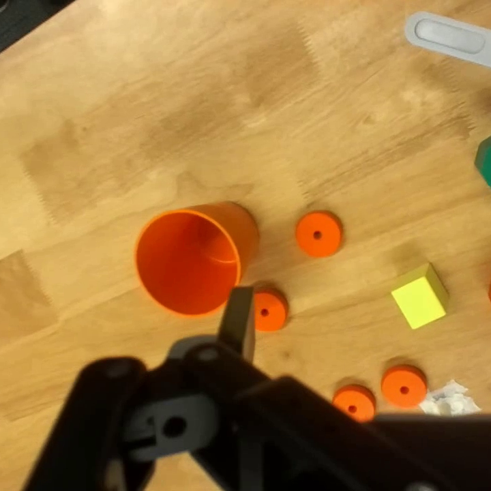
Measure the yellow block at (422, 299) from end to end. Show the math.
True size ≈ 4.0 cm
Opposite edges: (408, 273), (434, 320)
Size in pixels = sqrt((434 - 408)^2 + (320 - 273)^2) = 54 px
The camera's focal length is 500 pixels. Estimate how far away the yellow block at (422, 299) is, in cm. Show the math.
Depth = focal length * true size / size in pixels = 500 * 4.0 / 54 = 37.0 cm
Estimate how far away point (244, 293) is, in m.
0.149
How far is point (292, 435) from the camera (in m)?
0.083
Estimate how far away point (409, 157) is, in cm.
37.1
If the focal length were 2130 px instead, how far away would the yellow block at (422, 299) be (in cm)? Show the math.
Depth = focal length * true size / size in pixels = 2130 * 4.0 / 54 = 157.8 cm
